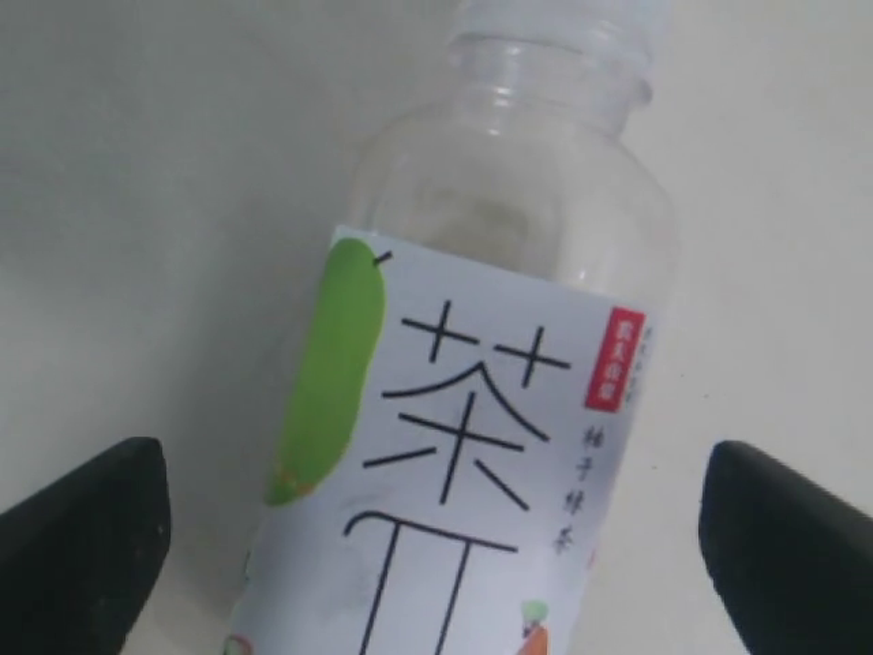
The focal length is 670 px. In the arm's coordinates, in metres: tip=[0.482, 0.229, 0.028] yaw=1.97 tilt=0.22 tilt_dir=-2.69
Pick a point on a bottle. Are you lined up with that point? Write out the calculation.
Bottle: pixel (510, 232)
Going straight down, the gripper lands at: (431, 481)
Error right in the picture ≈ 0.012 m
Error up in the picture ≈ 0.045 m
Picture right, in the arm's axes = (cos(yaw), sin(yaw)) = (cos(1.97), sin(1.97)) = (-0.389, 0.921)
Picture up, in the arm's axes = (-sin(yaw), cos(yaw)) = (-0.921, -0.389)
Move = error right · picture right + error up · picture up = 0.012 · (-0.389, 0.921) + 0.045 · (-0.921, -0.389) = (-0.046, -0.006) m
New position = tip + move = (0.482, 0.229) + (-0.046, -0.006) = (0.436, 0.223) m
Length of the move = √((-0.046)² + (-0.006)²) = 0.046 m
Lined up (within 0.02 m)? 0.046 ≥ 0.02, so no
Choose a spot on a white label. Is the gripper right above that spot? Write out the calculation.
White label: pixel (450, 545)
Going straight down, the gripper lands at: (431, 481)
Error right in the picture ≈ 0.003 m
Error up in the picture ≈ -0.005 m
Picture right, in the arm's axes = (cos(yaw), sin(yaw)) = (cos(1.97), sin(1.97)) = (-0.389, 0.921)
Picture up, in the arm's axes = (-sin(yaw), cos(yaw)) = (-0.921, -0.389)
Move = error right · picture right + error up · picture up = 0.003 · (-0.389, 0.921) + (-0.005) · (-0.921, -0.389) = (0.003, 0.005) m
New position = tip + move = (0.482, 0.229) + (0.003, 0.005) = (0.485, 0.234) m
Length of the move = √(0.003² + 0.005²) = 0.006 m
Lined up (within 0.02 m)? 0.006 < 0.02, so yes
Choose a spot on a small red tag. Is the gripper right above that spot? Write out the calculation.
Small red tag: pixel (624, 356)
Going straight down, the gripper lands at: (431, 481)
Error right in the picture ≈ 0.030 m
Error up in the picture ≈ 0.025 m
Picture right, in the arm's axes = (cos(yaw), sin(yaw)) = (cos(1.97), sin(1.97)) = (-0.389, 0.921)
Picture up, in the arm's axes = (-sin(yaw), cos(yaw)) = (-0.921, -0.389)
Move = error right · picture right + error up · picture up = 0.030 · (-0.389, 0.921) + 0.025 · (-0.921, -0.389) = (-0.035, 0.018) m
New position = tip + move = (0.482, 0.229) + (-0.035, 0.018) = (0.447, 0.247) m
Length of the move = √((-0.035)² + 0.018²) = 0.039 m
Lined up (within 0.02 m)? 0.039 ≥ 0.02, so no
